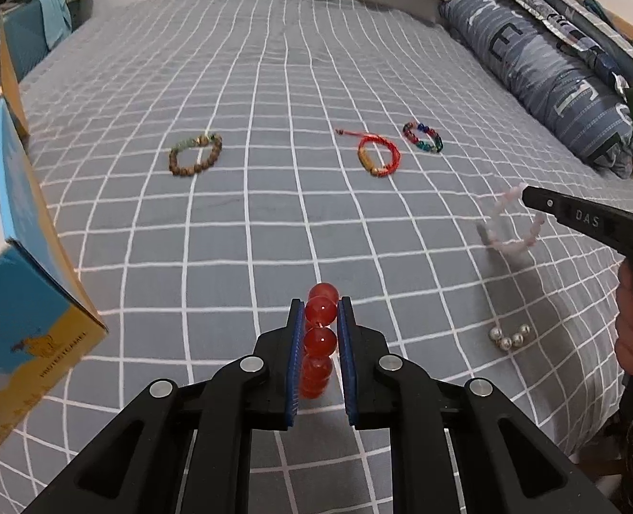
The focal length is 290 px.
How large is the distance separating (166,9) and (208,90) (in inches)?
26.25

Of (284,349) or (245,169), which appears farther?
(245,169)

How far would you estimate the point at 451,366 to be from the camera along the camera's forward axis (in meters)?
0.196

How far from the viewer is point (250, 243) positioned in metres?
0.227

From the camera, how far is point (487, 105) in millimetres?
551

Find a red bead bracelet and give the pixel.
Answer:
(320, 337)

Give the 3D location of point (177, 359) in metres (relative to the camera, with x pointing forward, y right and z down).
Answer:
(0.169, -0.091, 0.068)

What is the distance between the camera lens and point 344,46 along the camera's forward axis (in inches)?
23.43

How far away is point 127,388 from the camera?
14.9 centimetres

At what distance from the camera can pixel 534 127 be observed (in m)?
0.556

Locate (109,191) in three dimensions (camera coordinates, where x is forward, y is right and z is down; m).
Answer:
(0.231, -0.204, -0.061)

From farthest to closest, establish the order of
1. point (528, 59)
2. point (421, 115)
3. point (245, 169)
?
1. point (528, 59)
2. point (421, 115)
3. point (245, 169)

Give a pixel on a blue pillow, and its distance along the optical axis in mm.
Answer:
(546, 74), 505 mm

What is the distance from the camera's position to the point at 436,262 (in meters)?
0.245

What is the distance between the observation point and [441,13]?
32.16 inches

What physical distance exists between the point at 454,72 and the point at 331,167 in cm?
67.8

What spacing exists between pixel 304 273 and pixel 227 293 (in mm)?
59

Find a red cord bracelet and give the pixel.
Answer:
[377,155]

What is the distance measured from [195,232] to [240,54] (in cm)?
47.5

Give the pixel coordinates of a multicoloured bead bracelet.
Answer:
(423, 137)

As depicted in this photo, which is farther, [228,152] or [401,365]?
[228,152]

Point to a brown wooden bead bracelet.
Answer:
(195, 154)
